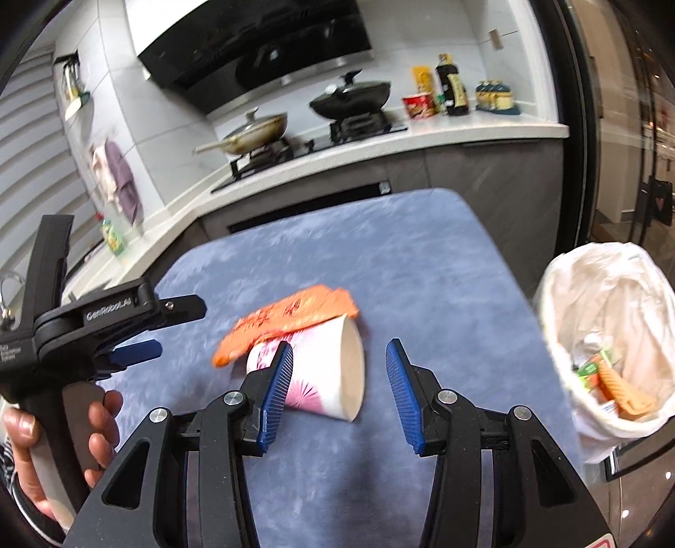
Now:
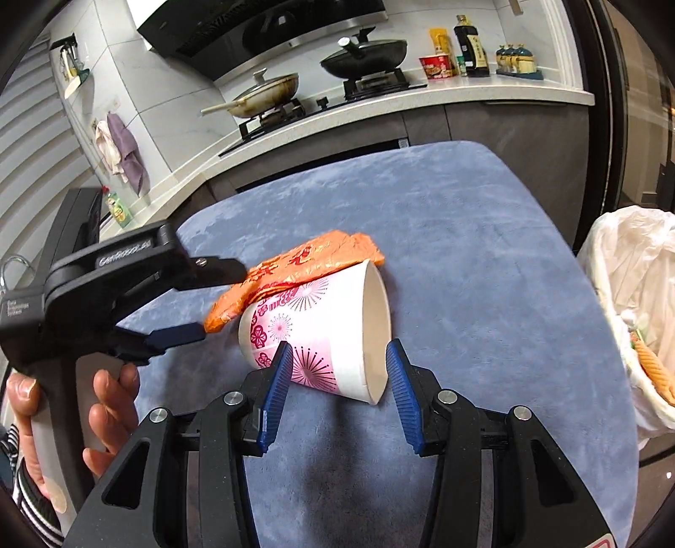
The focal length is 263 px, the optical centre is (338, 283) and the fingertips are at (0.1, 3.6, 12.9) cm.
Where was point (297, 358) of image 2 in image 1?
[293, 387]
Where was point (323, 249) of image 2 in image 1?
[310, 303]
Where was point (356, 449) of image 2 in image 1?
[339, 455]
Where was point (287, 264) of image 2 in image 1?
[282, 313]
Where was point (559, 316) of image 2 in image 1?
[504, 351]
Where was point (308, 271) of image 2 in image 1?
[300, 322]
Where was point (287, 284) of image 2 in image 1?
[283, 331]
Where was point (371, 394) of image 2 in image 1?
[347, 414]
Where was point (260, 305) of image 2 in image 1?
[263, 347]
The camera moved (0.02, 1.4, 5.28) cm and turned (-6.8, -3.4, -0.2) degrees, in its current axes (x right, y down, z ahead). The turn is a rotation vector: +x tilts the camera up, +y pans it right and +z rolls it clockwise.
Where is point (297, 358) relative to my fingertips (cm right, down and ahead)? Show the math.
In image 1: (293, 387)
Lens distortion: too large to triangulate
Depth by eye ≈ 13.9 cm
Right of the camera ≈ -2.3 cm
Down from the camera ≈ 4.1 cm
From the fingertips = (right, down, depth) − fingertips = (-2.3, 4.1, 13.9) − (0.1, 3.6, 12.9) = (-2.4, 0.5, 1.0) cm
Would the fingertips close on that exact spot? maybe
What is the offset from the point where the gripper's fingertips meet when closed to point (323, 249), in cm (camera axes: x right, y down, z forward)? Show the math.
In image 1: (310, 303)
Lens distortion: small
Without the rotation = (310, 303) rotated by (6.8, 3.4, 0.2) degrees = (326, 272)
Disparity in y = 272 − 249 = 23 px
Pixels from centre = 272 − 283 = -11 px
Depth = (focal length × move down − pixels from centre × move ahead) ÷ disparity = (263 × 1.4 − (-11) × 5.28) ÷ 23 = (368.2 − (-58.08)) ÷ 23 = 426.28 ÷ 23 = 18.5 cm
Right of the camera = (x − centre x) × depth ÷ focal length = (323 − 338) × 18.5 ÷ 263 = -1.1 cm
Down from the camera = (y − centre y) × depth ÷ focal length = (249 − 283) × 18.5 ÷ 263 = -2.4 cm
From the fingertips = (right, down, depth) − fingertips = (-1.1, -2.4, 18.5) − (0.1, 3.6, 12.9) = (-1.2, -6.0, 5.6) cm
Would the fingertips close on that exact spot? no
